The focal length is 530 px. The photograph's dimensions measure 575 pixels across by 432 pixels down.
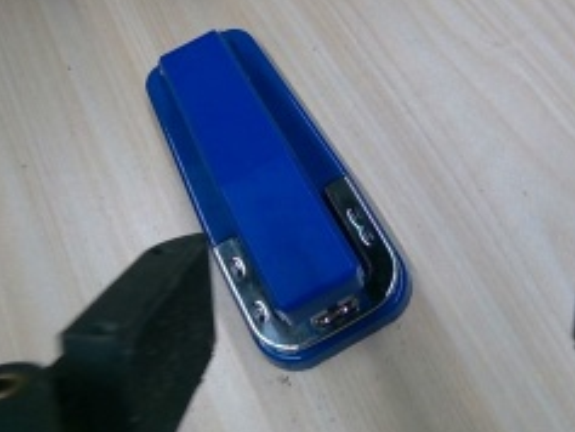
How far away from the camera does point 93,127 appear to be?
0.230m

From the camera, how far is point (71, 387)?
6.7 cm

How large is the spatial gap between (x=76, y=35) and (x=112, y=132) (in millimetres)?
55

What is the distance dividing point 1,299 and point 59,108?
0.270ft

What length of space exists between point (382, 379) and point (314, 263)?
6.2cm

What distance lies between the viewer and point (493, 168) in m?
0.192

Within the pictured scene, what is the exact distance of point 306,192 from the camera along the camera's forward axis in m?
0.145

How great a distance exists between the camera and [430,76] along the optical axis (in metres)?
0.210

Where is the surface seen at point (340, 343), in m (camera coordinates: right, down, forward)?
(0.018, 0.042, 0.174)

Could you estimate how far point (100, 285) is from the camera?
0.673 ft

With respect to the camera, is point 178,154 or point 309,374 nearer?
point 309,374

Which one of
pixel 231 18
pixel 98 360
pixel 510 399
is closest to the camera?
pixel 98 360

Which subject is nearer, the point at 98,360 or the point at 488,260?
the point at 98,360

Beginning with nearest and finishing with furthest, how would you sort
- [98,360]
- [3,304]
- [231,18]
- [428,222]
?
1. [98,360]
2. [428,222]
3. [3,304]
4. [231,18]

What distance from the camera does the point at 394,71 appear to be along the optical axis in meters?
0.214

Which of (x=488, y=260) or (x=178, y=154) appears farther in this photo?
(x=178, y=154)

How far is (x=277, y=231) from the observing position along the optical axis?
0.468 ft

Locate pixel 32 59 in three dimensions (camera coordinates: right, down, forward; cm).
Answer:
(-11.1, -6.9, 24.8)

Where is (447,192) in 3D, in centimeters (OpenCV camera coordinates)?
(6.0, -0.9, 19.2)

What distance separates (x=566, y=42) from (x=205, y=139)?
0.151 m

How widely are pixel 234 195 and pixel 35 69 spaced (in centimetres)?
14.6

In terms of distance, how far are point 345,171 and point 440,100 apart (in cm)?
5.2

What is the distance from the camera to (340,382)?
0.177 m
